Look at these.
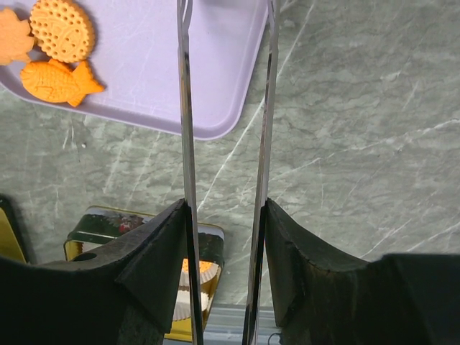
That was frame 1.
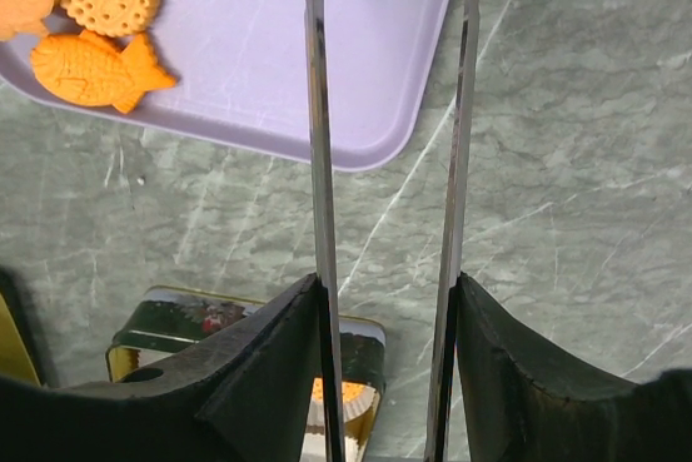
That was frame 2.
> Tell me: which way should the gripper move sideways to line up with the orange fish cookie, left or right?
left
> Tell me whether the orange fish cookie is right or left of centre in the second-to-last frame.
left
